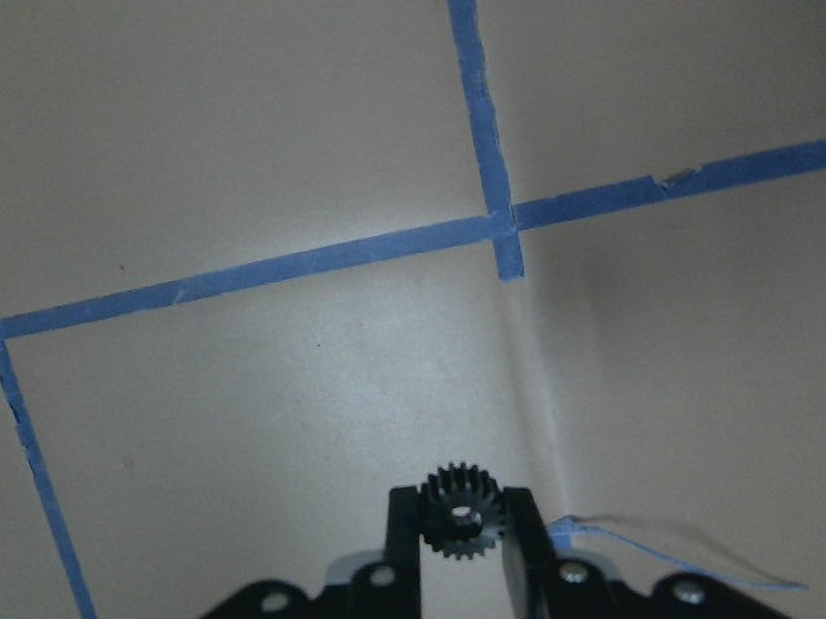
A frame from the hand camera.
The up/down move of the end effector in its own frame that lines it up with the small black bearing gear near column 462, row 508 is 0.8 cm up.
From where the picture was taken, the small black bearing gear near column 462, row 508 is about 15.2 cm away.
